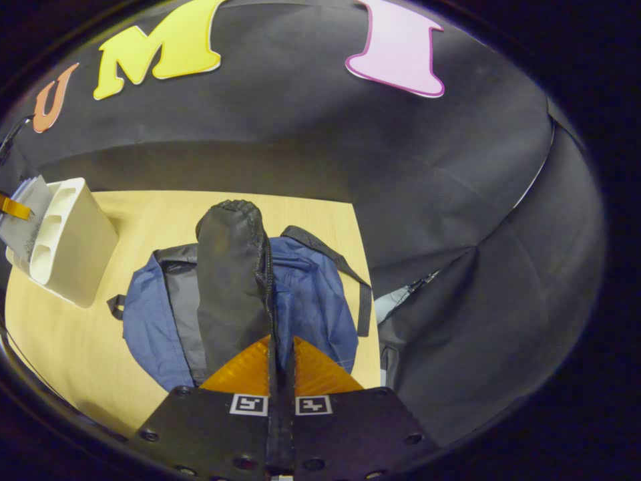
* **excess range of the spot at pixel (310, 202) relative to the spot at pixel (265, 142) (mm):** 185
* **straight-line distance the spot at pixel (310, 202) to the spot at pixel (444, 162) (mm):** 362
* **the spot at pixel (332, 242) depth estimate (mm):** 509
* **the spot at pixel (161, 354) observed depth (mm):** 233
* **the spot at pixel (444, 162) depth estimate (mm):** 416
